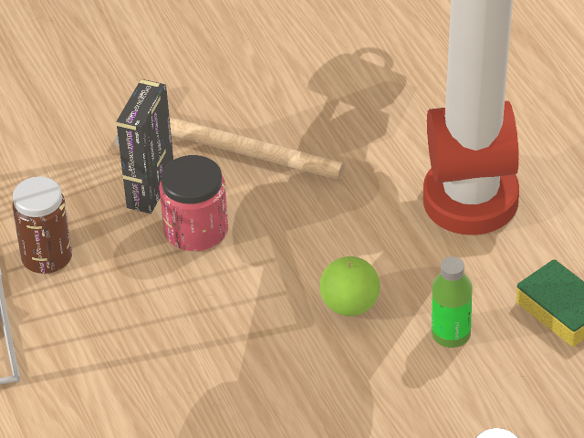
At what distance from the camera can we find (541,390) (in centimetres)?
311.1

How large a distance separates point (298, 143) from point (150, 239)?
27.1 centimetres

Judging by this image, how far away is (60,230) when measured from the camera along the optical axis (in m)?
3.23

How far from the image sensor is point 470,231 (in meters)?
3.29

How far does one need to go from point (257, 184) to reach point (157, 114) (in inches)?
7.58

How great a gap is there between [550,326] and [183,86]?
0.69 meters

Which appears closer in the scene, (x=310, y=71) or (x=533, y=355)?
(x=533, y=355)

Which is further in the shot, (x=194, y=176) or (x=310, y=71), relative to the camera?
(x=310, y=71)

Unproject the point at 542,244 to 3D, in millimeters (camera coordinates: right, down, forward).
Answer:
(338, 34, 3287)

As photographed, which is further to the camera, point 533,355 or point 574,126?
point 574,126

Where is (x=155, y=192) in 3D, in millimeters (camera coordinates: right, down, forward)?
(-188, -36, 3349)

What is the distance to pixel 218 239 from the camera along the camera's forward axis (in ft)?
10.81

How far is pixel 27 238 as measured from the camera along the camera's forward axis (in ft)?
10.60

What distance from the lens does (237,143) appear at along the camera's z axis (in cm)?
341.0

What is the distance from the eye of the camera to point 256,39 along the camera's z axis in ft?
11.79

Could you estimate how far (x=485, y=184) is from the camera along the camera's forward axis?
327.3cm

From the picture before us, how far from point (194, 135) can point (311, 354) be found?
1.399 feet

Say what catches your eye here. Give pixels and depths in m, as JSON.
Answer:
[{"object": "bottle", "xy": [452, 304], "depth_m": 3.105}, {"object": "sponge", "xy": [555, 300], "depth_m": 3.167}]
